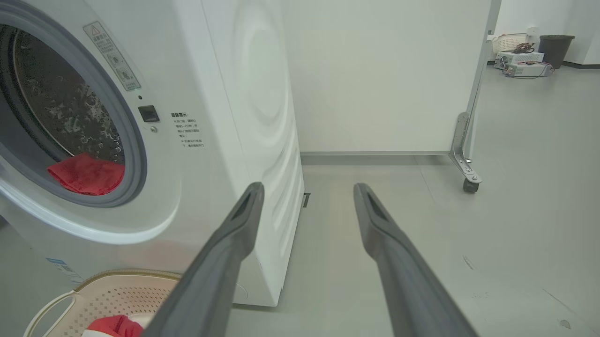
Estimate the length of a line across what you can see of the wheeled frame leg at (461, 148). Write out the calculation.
True size ≈ 25.2 cm
Opposite edges: (456, 123), (470, 192)
Size in pixels = √((470 - 456)² + (192 - 123)²) = 70 px
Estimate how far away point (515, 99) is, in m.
1.518
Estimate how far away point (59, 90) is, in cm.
49.0
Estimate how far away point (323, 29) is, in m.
0.707
